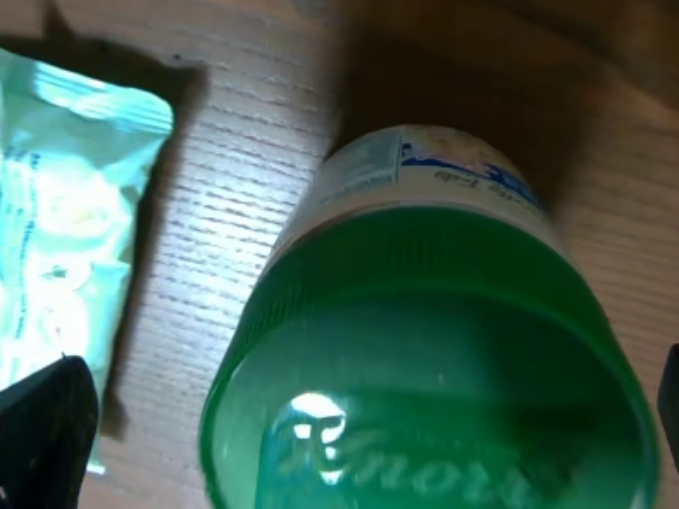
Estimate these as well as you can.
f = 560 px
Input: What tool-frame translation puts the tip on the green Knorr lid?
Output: right: 0.3 inches, then up: 0.7 inches, then back: 0.6 inches
